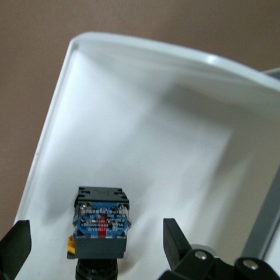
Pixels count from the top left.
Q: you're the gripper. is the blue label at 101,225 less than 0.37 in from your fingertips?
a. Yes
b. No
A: b
